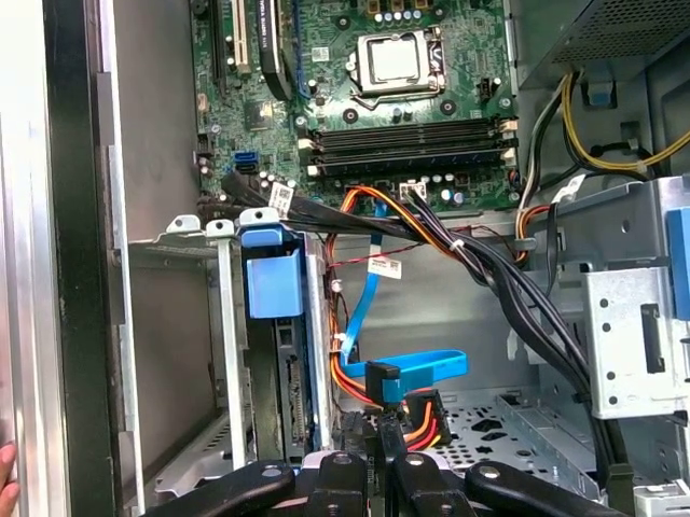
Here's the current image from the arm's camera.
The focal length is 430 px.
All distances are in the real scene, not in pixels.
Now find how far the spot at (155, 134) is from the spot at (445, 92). 21.0 cm
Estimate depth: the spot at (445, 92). 32.5 cm
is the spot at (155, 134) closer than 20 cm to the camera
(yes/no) No
